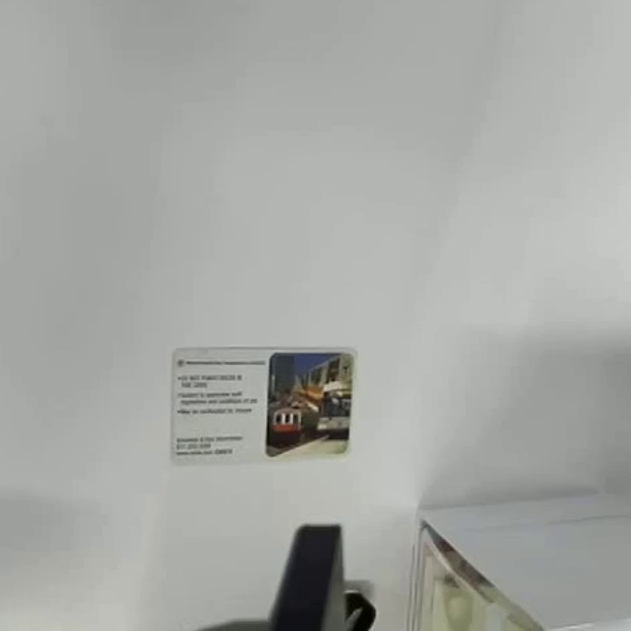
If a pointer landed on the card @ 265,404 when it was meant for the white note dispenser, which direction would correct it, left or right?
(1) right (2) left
1
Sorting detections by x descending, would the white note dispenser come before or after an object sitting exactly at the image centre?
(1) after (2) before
2
